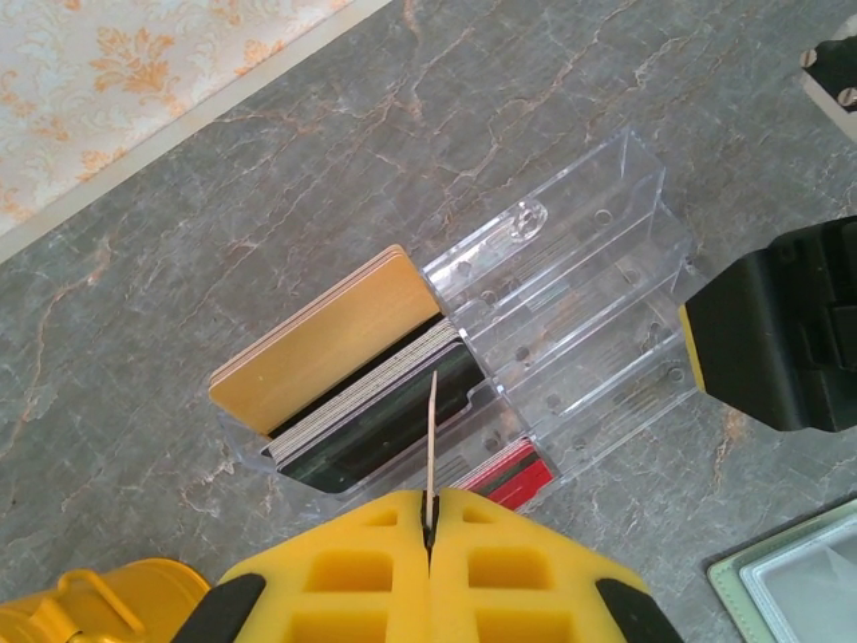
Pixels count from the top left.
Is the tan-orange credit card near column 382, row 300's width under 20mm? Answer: no
